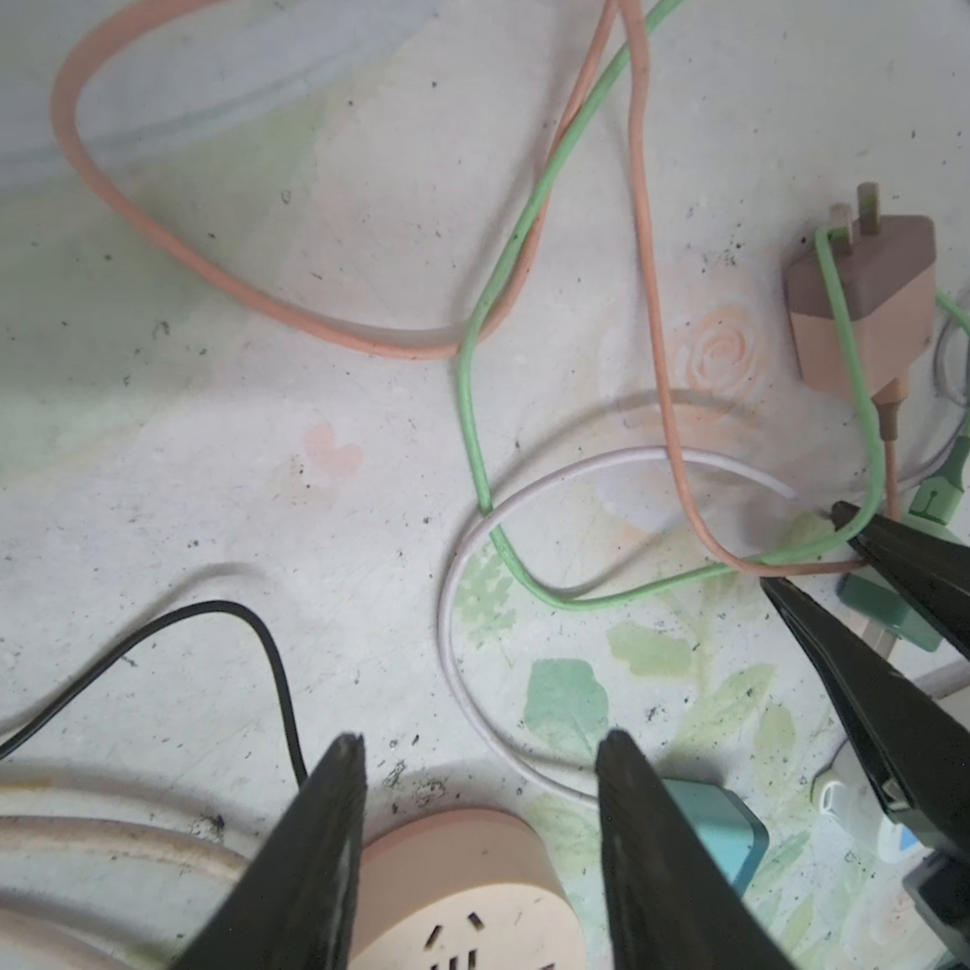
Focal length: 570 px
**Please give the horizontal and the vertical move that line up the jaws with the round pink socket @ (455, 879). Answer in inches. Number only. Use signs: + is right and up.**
(-0.3, -4.0)

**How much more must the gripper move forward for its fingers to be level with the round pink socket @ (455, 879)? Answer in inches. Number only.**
1.5

